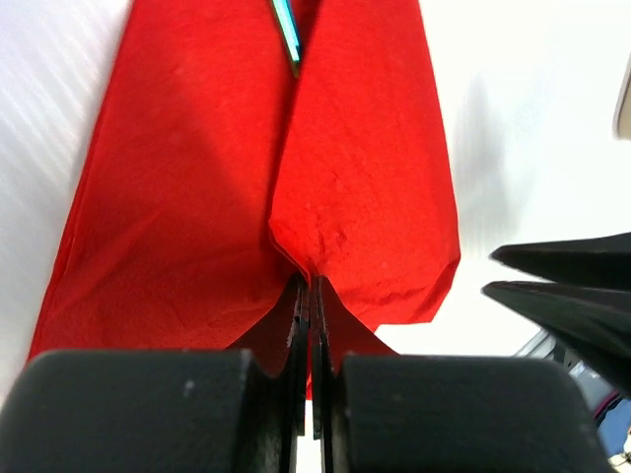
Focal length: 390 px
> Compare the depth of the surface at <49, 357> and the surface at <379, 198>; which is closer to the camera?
the surface at <49, 357>
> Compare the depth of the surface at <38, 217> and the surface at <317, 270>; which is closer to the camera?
the surface at <38, 217>
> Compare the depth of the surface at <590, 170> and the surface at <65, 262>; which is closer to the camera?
the surface at <65, 262>
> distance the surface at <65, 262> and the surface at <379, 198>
10.7 centimeters
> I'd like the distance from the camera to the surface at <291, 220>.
13.5 centimeters
